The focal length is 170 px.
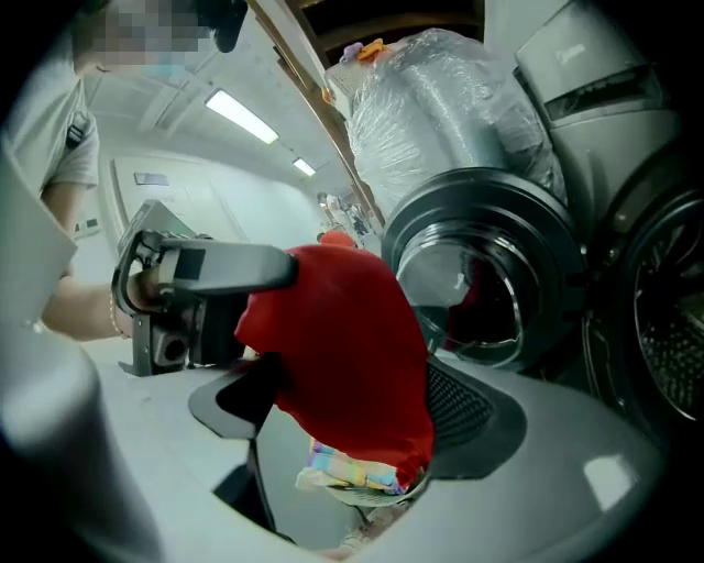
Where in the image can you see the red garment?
(341,363)

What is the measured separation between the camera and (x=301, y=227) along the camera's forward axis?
298.1 centimetres

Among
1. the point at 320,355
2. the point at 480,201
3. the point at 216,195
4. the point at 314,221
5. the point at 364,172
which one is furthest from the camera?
the point at 314,221

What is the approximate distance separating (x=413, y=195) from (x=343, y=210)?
3279 millimetres

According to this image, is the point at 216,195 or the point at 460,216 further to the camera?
the point at 216,195

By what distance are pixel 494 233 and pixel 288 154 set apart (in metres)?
3.81

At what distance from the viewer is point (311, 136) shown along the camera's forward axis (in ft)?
8.29

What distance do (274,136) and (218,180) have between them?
3.247 ft

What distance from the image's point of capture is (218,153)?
141.8 cm

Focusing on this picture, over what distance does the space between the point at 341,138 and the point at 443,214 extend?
1176mm

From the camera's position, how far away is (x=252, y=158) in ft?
7.14

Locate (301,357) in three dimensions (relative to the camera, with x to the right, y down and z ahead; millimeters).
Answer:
(-31, 51, 99)

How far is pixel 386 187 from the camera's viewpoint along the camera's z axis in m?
0.53

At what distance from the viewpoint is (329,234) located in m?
2.71

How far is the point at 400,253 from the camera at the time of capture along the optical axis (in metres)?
0.38

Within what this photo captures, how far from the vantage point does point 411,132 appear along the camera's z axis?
0.30 metres

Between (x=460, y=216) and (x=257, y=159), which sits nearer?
(x=460, y=216)

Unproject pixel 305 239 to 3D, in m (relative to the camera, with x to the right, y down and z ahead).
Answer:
(-0.821, -0.716, 2.902)
